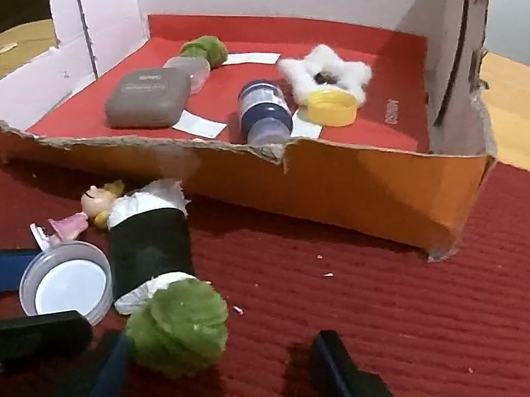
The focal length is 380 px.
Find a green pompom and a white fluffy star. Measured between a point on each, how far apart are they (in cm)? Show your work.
Green pompom: at (177, 334), depth ≈ 10.8 cm
White fluffy star: at (324, 71), depth ≈ 24.2 cm
Offset in the image plane ≈ 16.9 cm
Depth offset = 24.2 - 10.8 = 13.4 cm
Total distance = √(offset in the image plane² + depth offset²) = √(16.9² + 13.4²) = 21.6 cm
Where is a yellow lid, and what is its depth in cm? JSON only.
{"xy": [333, 106], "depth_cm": 21.1}
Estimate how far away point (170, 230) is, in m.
0.151
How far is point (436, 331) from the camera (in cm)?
12.7
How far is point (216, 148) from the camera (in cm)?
12.4
